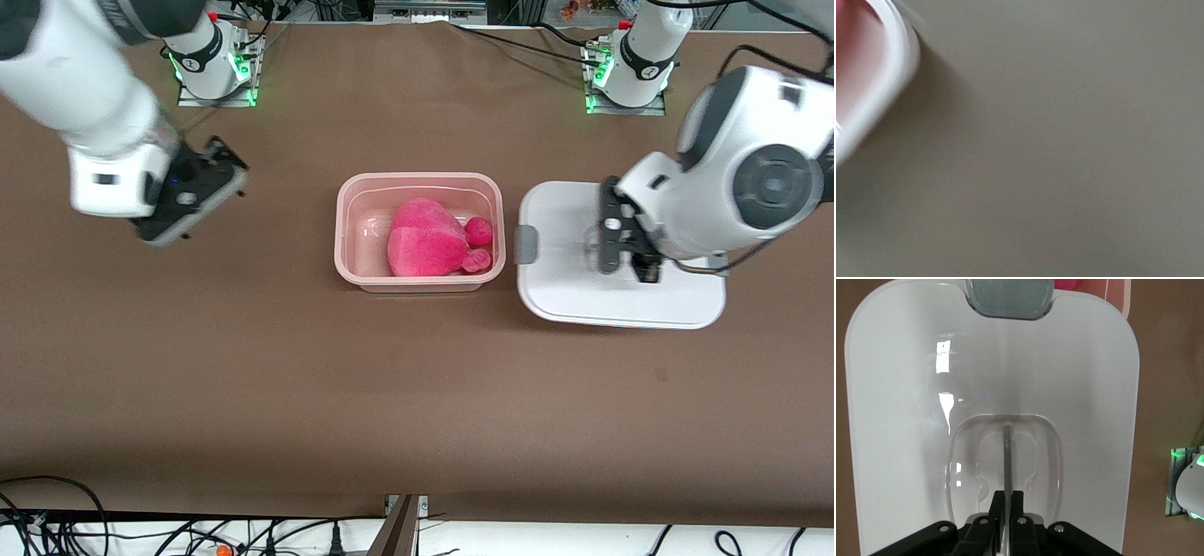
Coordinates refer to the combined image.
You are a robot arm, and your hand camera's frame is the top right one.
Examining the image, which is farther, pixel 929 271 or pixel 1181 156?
pixel 929 271

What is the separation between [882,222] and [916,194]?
53mm

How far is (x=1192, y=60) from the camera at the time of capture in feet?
1.753

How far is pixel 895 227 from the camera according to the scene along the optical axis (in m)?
0.592

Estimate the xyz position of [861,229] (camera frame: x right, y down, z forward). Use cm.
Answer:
(-18.4, 10.5, 59.6)

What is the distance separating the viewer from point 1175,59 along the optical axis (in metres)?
0.536

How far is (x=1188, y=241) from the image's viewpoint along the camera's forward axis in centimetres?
56.2

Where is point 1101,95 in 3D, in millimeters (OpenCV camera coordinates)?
(88, -47, 549)

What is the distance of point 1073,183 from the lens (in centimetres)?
56.5

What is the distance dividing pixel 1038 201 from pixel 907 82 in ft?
0.646

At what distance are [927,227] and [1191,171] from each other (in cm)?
30.5

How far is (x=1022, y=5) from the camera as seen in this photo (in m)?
0.543

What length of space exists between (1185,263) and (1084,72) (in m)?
0.243

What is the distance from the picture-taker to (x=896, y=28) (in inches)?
16.43

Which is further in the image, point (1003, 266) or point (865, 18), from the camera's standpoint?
point (1003, 266)

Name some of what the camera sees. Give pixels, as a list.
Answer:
- box (887, 63)

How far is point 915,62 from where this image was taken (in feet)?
1.774
